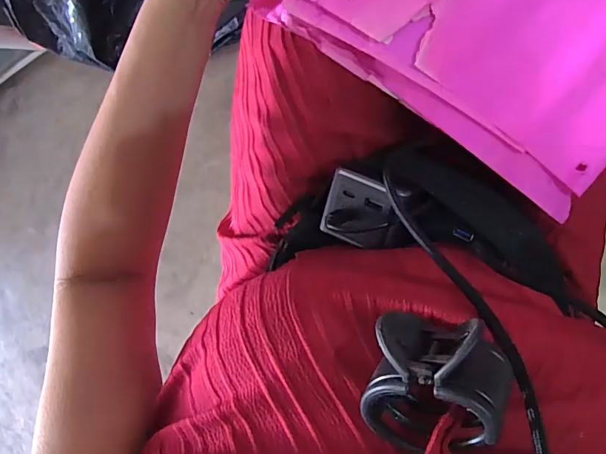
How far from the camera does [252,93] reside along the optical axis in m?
0.35

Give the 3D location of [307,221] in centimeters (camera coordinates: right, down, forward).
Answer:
(0.3, -0.4, 32.0)

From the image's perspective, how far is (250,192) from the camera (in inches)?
14.48

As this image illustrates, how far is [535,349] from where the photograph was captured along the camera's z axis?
0.571 ft

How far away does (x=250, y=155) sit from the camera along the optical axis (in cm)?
36.5

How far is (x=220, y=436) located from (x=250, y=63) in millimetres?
280

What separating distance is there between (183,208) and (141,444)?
0.67m

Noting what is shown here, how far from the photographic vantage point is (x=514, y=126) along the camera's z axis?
0.941ft

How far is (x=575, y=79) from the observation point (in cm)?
26.1

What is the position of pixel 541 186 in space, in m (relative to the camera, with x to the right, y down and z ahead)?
(0.166, -0.034, 0.294)

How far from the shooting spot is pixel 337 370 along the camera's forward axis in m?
0.17

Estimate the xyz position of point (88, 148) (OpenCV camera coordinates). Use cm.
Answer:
(-14.3, -5.6, 27.3)

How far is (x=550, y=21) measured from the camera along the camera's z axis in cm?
25.3

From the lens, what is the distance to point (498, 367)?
140mm
